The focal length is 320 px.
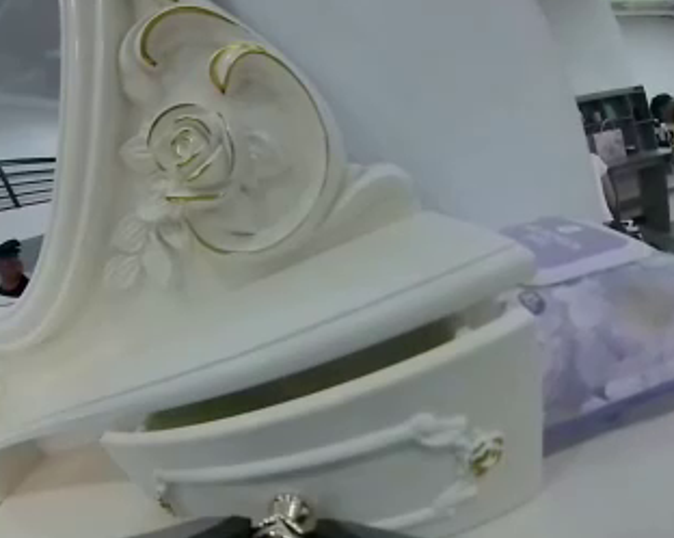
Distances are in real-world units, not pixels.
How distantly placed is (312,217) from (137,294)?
16.2cm

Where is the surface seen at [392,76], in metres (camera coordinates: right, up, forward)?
(0.040, 0.136, 0.228)

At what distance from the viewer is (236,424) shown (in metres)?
0.10

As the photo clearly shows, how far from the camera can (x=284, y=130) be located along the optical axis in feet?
0.69

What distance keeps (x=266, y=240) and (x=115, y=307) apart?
15.6cm

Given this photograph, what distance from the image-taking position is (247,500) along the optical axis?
95mm

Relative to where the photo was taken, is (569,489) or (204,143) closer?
(569,489)

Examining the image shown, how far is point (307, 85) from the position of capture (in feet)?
0.65

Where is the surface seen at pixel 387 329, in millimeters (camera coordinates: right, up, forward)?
(15, -17, 94)

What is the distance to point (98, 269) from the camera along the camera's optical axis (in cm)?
23.7

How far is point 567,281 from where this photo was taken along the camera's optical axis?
128mm

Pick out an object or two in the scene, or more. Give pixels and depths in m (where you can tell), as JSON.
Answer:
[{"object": "drawer", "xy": [348, 435], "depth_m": 0.094}, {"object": "soft purple patterned pack", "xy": [631, 314]}, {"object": "small round metal knob", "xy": [284, 530]}]

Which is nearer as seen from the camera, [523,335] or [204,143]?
[523,335]

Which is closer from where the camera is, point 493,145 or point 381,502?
point 381,502

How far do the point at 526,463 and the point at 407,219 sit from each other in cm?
15.9

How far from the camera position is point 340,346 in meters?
0.10

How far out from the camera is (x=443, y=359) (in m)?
0.10

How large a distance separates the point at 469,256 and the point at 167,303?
0.23 metres
